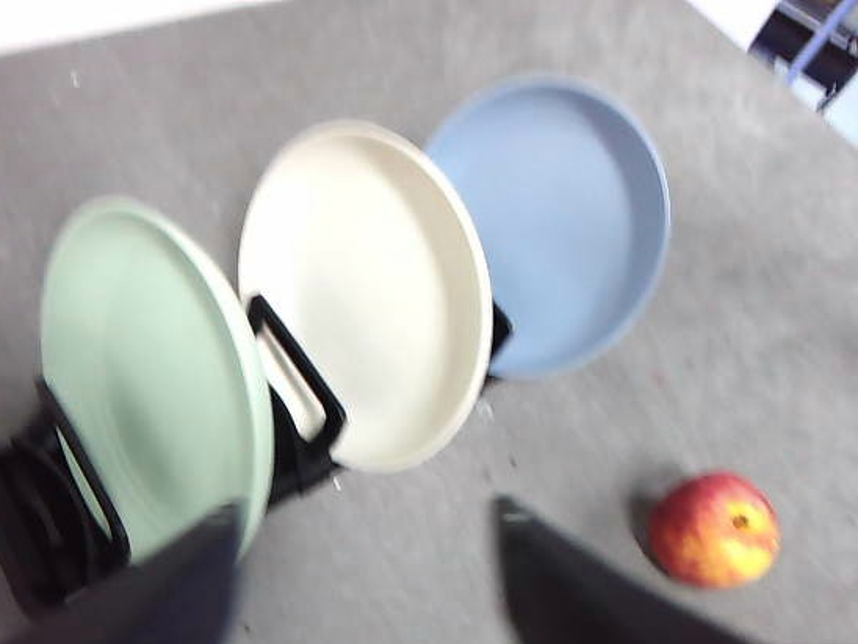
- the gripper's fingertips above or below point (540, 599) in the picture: above
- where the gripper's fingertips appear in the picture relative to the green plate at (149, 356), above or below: below
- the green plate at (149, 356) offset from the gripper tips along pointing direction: 26.1 cm
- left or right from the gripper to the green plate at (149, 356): left
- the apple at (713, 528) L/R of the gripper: right
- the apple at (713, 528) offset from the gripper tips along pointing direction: 27.1 cm
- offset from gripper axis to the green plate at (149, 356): left by 12.2 cm / down by 5.7 cm
